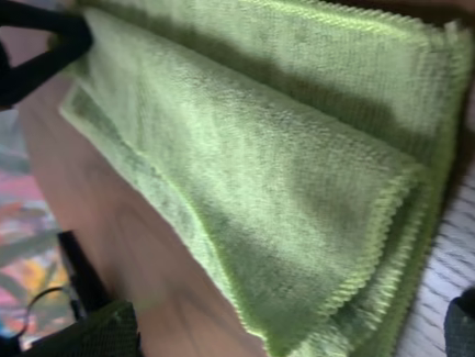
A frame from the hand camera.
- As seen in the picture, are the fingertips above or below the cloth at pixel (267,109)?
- Below.
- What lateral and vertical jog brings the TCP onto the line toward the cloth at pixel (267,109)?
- 0.007 meters to the left and 0.049 meters up.
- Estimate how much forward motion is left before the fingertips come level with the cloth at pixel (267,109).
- 0.043 meters.
